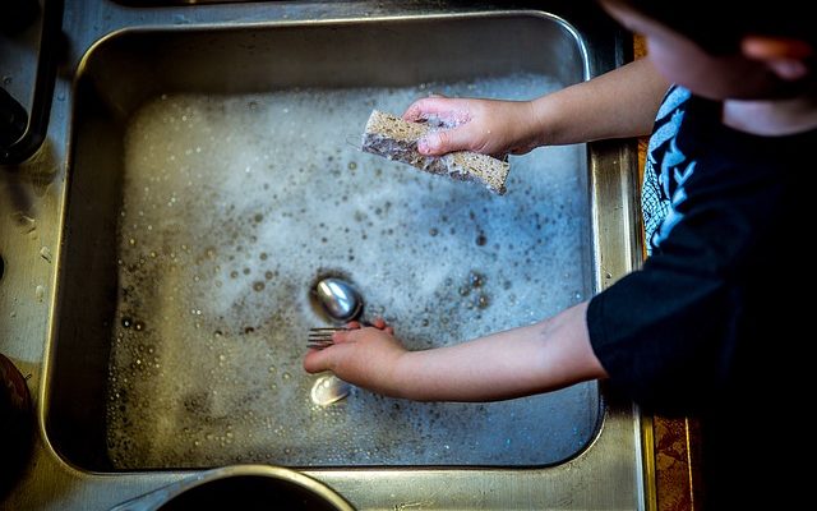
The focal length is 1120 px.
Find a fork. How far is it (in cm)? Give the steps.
Pixel: (326, 335)
Edges: (307, 343), (370, 323)
Size in the image = √((370 - 307)² + (343 - 323)²) = 66 px
Real size ≈ 5.5 cm
Depth = focal length · real size / size in the image = 1120 · 5.5 / 66 = 93.3 cm
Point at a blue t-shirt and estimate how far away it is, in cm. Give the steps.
Pixel: (718, 294)
Edges: (714, 102), (725, 501)
Size in the image = √((725 - 714)² + (501 - 102)²) = 399 px
Real size ≈ 24.2 cm
Depth = focal length · real size / size in the image = 1120 · 24.2 / 399 = 67.9 cm
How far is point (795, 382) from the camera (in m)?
0.71
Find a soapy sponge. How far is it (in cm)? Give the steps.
Pixel: (449, 165)
Edges: (365, 128), (504, 180)
Size in the image = √((504 - 365)² + (180 - 128)²) = 148 px
Real size ≈ 11.2 cm
Depth = focal length · real size / size in the image = 1120 · 11.2 / 148 = 84.8 cm
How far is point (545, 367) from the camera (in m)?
0.75
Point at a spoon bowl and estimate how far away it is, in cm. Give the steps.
Pixel: (338, 299)
Edges: (318, 282), (358, 316)
Size in the image = √((358 - 318)² + (316 - 282)²) = 52 px
Real size ≈ 4.3 cm
Depth = focal length · real size / size in the image = 1120 · 4.3 / 52 = 92.6 cm
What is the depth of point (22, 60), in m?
0.92
